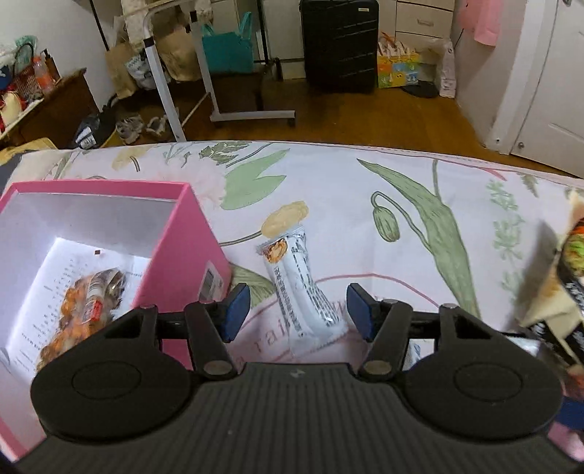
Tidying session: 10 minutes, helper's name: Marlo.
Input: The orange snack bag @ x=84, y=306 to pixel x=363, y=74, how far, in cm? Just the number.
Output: 139.5
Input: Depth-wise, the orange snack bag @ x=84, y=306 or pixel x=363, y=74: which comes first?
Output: orange snack bag @ x=84, y=306
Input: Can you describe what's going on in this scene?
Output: A black gripper with open fingers is over a pale cover printed with leaves, where a slim white packet lies in the middle. A pink container with a white inside is on the left, and shiny gold and brown packaging is on the right. Behind them is a wooden floor with a metal-framed stand, a black suitcase and some bags.
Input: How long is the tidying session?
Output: The tidying session is 10 minutes long.
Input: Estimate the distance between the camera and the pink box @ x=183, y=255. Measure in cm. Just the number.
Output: 14.1
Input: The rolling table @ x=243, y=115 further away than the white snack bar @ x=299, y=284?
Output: Yes.
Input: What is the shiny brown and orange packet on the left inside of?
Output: The pink container
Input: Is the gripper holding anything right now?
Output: No, its black fingers are open and don't appear to be holding anything.
